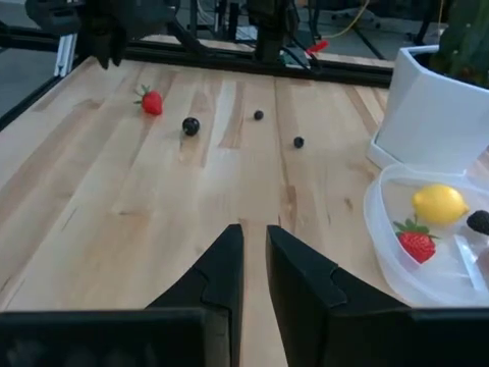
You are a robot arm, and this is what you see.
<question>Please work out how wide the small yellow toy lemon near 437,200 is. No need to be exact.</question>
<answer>2 in</answer>
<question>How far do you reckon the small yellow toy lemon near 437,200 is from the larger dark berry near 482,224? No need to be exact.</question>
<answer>2 in</answer>
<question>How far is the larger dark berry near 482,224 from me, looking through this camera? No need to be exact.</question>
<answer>14 in</answer>
